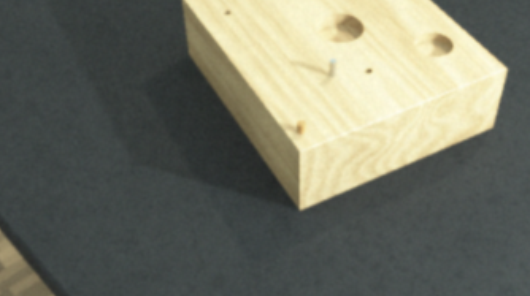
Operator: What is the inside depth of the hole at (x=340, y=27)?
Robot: 0.01 m
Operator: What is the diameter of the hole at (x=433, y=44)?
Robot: 0.03 m
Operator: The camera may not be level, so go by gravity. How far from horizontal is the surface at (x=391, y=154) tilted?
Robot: 90°
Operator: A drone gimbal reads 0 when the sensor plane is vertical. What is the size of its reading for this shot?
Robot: 46°
